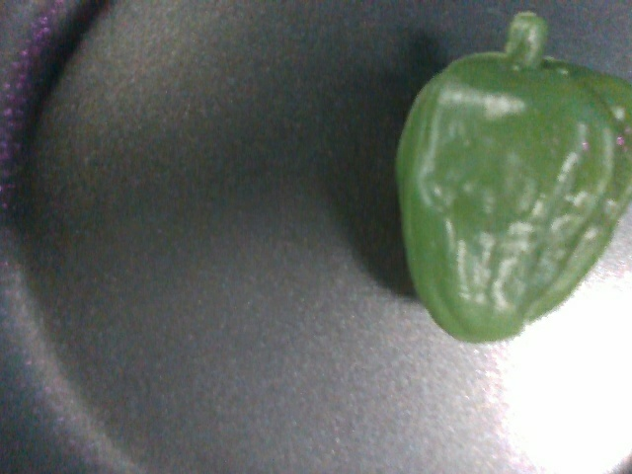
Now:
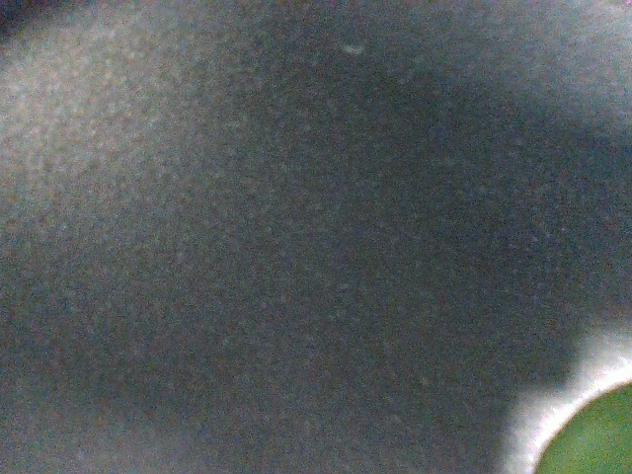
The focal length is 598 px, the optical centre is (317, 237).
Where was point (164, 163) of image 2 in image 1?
out of view
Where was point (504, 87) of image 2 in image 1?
out of view
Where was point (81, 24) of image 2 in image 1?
out of view
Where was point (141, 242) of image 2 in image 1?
[293, 33]
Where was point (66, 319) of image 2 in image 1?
[240, 75]
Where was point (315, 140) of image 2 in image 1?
out of view
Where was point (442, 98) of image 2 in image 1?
out of view
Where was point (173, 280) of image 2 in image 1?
[309, 60]
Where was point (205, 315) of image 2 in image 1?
[326, 85]
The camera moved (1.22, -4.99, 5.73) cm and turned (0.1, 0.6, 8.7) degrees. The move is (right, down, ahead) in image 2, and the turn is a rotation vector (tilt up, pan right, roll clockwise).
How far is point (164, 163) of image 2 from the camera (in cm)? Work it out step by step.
In image 1: out of view, so can't triangulate
Depth ~ 9.4 cm
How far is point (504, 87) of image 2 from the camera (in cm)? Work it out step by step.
In image 1: out of view, so can't triangulate
Depth ~ 9.3 cm
